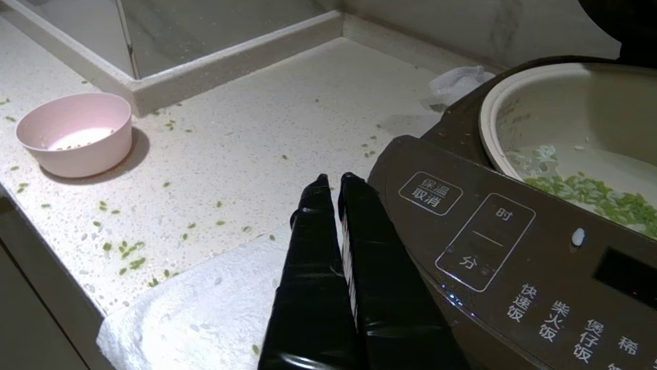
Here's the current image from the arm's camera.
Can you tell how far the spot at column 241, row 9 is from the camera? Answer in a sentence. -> That's 58.6 centimeters.
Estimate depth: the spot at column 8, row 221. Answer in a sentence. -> It's about 49.0 centimeters away.
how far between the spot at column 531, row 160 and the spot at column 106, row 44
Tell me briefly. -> Roughly 51.1 centimeters.
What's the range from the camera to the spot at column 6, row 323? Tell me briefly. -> Approximately 56.4 centimeters.
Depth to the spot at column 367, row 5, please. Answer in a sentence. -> It's about 72.7 centimeters away.
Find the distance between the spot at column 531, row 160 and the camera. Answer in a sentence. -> Its depth is about 31.5 centimeters.
